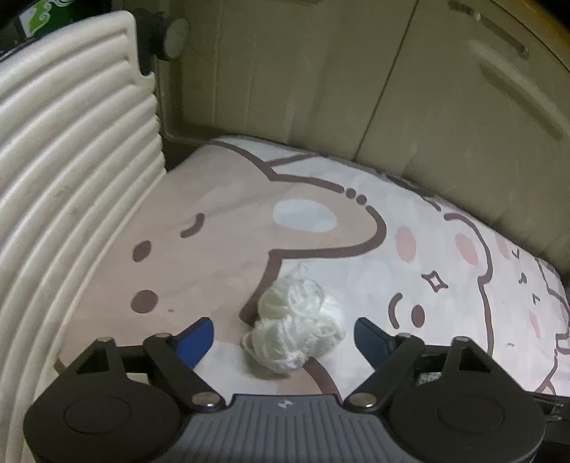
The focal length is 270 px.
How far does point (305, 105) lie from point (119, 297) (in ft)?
0.941

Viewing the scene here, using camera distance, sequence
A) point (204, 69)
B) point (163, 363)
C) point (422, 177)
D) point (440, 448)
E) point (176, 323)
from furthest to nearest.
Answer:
point (422, 177) → point (204, 69) → point (176, 323) → point (163, 363) → point (440, 448)

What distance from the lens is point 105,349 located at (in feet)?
0.255

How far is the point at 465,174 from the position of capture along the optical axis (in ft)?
0.948

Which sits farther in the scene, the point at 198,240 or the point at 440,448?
the point at 198,240

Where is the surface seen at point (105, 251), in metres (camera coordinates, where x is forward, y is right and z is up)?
(0.211, -0.169, 0.007)

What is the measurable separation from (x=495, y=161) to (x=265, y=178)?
12.05 inches

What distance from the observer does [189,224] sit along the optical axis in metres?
0.236

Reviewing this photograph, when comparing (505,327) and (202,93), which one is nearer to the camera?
(505,327)

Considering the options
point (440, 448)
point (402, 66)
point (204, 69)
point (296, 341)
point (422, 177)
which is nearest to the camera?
point (440, 448)

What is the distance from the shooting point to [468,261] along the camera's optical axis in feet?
0.893

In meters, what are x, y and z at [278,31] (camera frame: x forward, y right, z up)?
(0.208, -0.007, 0.246)

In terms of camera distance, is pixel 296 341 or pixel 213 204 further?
pixel 213 204

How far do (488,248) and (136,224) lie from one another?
44.0 centimetres

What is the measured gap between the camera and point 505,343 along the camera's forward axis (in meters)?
0.216

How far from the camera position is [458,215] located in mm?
313

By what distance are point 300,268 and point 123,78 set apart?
0.225 metres

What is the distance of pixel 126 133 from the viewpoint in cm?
18.5

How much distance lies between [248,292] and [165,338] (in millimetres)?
113

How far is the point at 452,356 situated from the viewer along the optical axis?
0.076m

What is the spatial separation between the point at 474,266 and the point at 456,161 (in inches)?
5.48

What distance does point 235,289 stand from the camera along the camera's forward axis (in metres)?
0.206

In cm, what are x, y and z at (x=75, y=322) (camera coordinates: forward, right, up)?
(16.8, -17.7, -5.4)
